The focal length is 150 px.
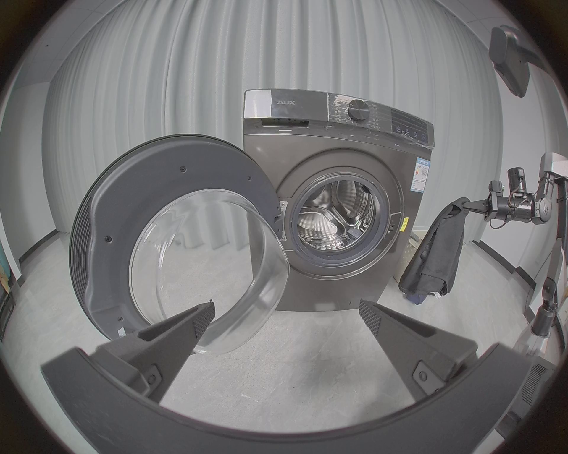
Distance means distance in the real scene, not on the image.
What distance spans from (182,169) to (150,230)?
3.64 inches

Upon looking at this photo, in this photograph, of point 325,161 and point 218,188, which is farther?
point 325,161

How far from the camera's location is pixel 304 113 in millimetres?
330

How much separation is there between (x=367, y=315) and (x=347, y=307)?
0.719 meters

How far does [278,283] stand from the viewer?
33.8 cm

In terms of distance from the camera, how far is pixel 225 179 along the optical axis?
0.809ft

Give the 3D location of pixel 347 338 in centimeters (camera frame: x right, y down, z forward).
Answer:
(28.1, 49.4, 55.3)

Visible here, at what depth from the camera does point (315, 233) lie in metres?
0.811

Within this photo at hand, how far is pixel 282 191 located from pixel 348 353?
0.687 meters

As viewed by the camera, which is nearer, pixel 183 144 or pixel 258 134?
pixel 183 144

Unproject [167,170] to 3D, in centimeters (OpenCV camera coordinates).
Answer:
(-15.0, -7.4, 16.3)

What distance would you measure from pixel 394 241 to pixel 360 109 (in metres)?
0.460

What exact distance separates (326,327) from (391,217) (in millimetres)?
546

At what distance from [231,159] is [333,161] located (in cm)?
28.8

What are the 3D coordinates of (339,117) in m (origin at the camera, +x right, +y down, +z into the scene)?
(0.144, -0.283, 0.331)

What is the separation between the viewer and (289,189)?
0.440 meters

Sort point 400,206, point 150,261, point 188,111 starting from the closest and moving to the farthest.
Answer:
point 150,261
point 400,206
point 188,111

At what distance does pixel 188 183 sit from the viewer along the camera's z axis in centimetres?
19.3

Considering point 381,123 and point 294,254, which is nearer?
point 381,123

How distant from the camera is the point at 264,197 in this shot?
345mm

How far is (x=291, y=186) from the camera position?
0.438 m

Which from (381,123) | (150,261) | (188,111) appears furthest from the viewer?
(188,111)

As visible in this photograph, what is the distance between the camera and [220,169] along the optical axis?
0.231 m
